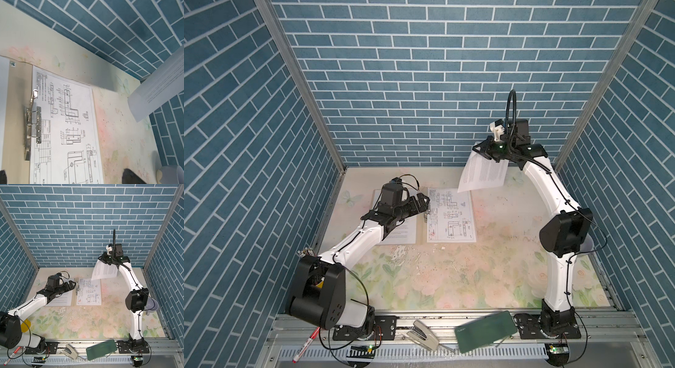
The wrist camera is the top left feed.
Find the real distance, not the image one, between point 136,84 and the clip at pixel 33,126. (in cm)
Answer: 68 centimetres.
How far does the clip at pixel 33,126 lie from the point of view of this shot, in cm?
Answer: 22 centimetres.
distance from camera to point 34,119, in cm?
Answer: 23 centimetres.
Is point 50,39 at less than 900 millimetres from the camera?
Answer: Yep.
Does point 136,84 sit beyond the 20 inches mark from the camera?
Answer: Yep.
